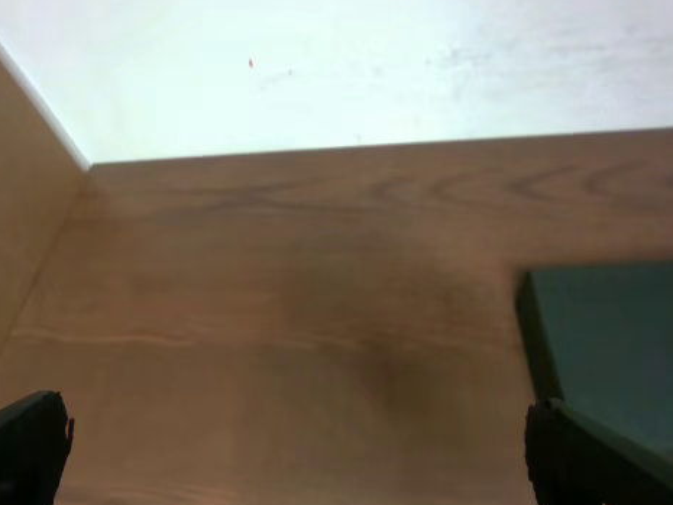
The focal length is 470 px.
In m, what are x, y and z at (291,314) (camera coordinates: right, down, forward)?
(-0.059, 0.080, 0.603)

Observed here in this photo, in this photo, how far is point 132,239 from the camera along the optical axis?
71.3 centimetres

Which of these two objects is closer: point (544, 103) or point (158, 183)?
point (544, 103)

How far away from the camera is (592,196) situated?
2.152ft

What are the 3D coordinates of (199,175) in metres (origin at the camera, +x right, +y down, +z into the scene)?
(-0.233, -0.129, 0.777)

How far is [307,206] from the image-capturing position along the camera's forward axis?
0.708 m

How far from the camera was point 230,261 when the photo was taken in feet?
2.182

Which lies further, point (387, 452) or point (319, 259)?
point (319, 259)

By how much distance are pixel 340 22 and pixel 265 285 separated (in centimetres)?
35.4

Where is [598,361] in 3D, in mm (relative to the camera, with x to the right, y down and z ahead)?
(237, 99, 444)

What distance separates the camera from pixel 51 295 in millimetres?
667

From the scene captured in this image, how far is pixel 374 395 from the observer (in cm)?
53.2

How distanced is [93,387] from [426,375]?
0.415 meters

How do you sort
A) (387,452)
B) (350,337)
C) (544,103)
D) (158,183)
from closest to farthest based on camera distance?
(387,452) → (350,337) → (544,103) → (158,183)

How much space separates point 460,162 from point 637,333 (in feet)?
1.150

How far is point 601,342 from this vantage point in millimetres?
453

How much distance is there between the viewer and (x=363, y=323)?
1.919 ft

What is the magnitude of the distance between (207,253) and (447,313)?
34.4 centimetres

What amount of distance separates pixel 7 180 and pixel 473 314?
26.40 inches

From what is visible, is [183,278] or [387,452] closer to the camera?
[387,452]

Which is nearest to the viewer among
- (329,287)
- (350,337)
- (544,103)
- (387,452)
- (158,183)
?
(387,452)

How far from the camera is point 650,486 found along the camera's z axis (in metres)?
0.067

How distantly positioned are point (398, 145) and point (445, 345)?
34.3cm
